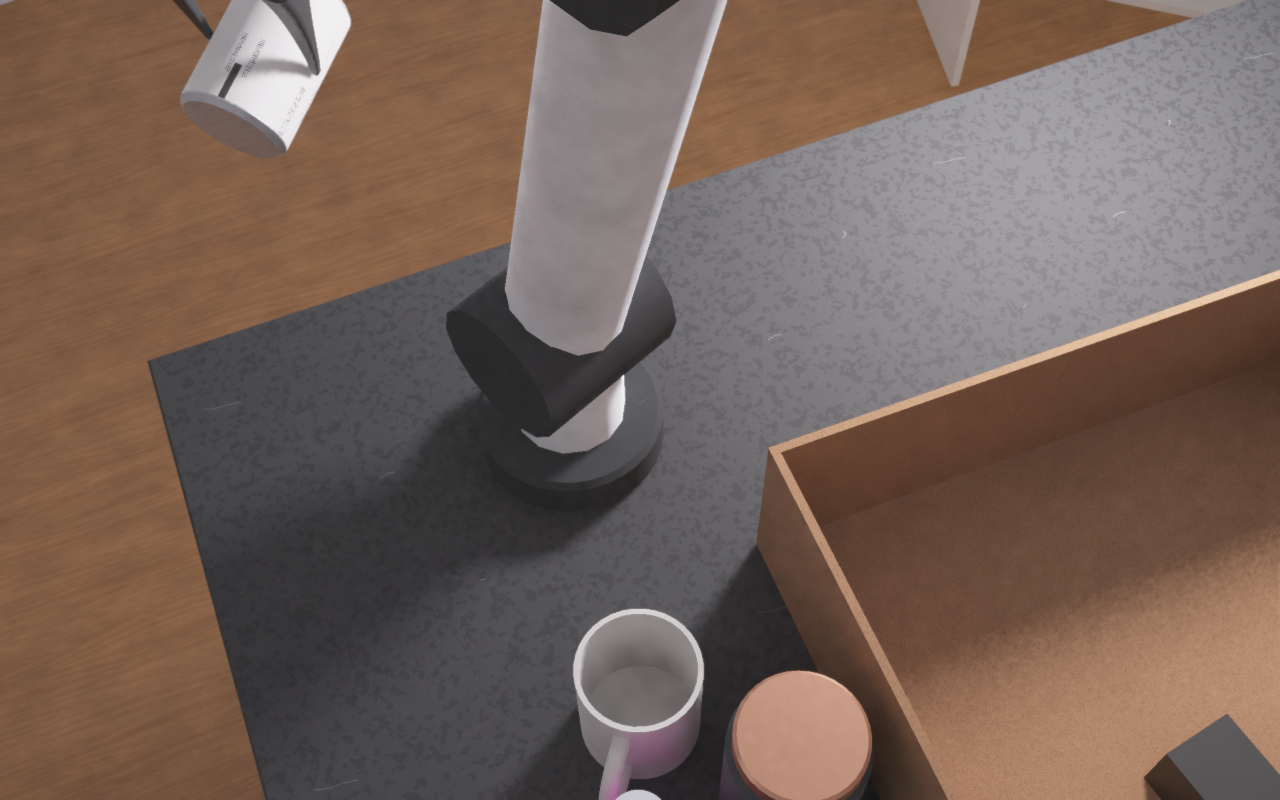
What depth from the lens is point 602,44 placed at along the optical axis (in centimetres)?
52.2

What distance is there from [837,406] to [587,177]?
0.378 meters

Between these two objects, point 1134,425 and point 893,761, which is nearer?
point 893,761

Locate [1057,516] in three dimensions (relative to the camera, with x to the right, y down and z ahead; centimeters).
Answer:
(26.8, 7.5, 88.1)

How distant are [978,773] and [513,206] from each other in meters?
1.619

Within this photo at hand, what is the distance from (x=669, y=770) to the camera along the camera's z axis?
2.614 feet

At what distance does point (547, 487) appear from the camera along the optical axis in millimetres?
865

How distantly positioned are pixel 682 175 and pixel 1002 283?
1.357m

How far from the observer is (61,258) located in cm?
222.0

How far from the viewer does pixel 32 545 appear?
76.42 inches

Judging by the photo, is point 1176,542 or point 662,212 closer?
point 1176,542

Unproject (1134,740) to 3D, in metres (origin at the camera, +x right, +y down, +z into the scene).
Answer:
(0.289, 0.199, 0.802)

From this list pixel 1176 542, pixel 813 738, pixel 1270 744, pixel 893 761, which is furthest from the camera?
pixel 1176 542

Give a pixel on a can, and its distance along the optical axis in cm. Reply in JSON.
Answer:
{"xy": [260, 76], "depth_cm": 87.5}

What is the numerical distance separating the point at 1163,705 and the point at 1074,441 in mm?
184

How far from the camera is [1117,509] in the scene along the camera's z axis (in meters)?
0.883

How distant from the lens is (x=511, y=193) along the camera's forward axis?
228.2 cm

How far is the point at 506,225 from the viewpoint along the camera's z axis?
224.5cm
